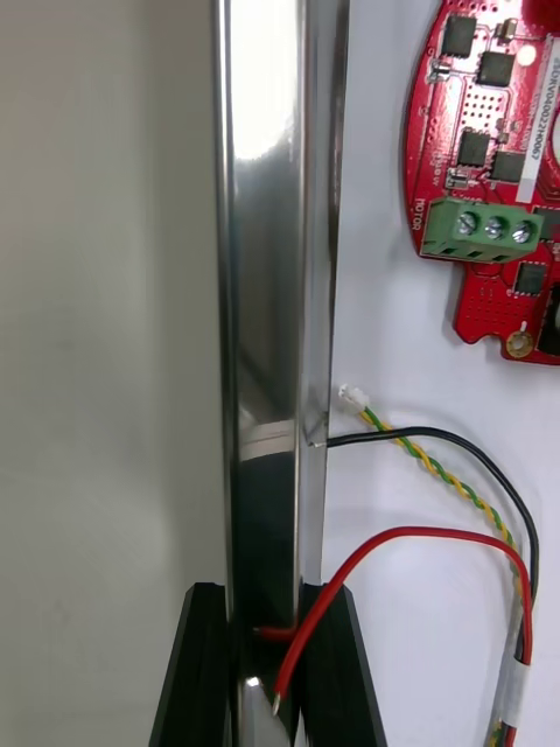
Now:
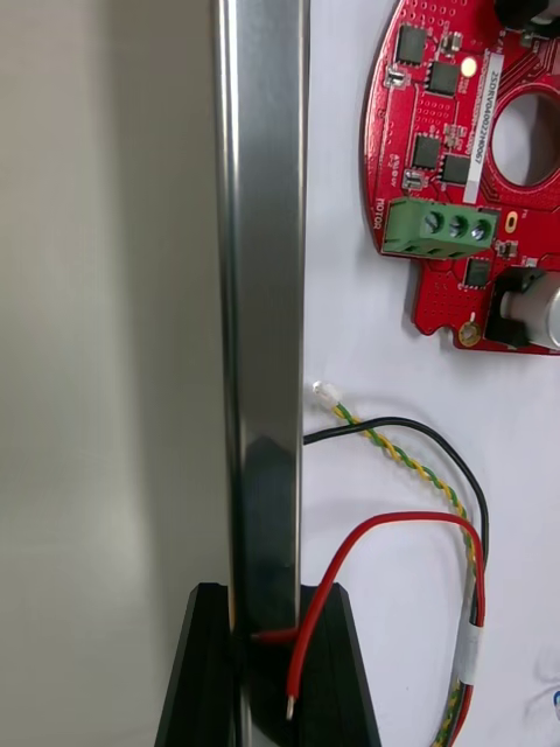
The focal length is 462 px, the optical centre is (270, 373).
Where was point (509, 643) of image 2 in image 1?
out of view
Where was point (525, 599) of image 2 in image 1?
out of view
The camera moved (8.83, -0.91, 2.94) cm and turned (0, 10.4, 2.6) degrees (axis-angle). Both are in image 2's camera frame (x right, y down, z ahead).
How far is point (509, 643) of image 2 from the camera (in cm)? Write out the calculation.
Match in image 1: out of view, so can't triangulate
Estimated depth ≈ 19.5 cm
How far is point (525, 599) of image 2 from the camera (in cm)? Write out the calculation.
Match in image 1: out of view, so can't triangulate
Estimated depth ≈ 19.0 cm
